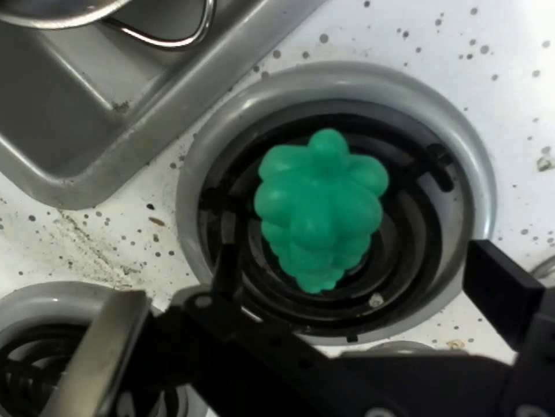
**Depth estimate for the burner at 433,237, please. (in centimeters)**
~15.9 centimetres

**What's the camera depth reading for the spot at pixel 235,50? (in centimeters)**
~15.2 centimetres

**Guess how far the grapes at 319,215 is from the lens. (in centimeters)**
~11.3 centimetres

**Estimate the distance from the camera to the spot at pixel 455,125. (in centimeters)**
~14.8 centimetres

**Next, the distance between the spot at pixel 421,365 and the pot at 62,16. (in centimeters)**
~17.3 centimetres

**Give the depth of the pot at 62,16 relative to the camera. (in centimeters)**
~16.5 centimetres

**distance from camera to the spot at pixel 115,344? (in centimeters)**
~9.6 centimetres

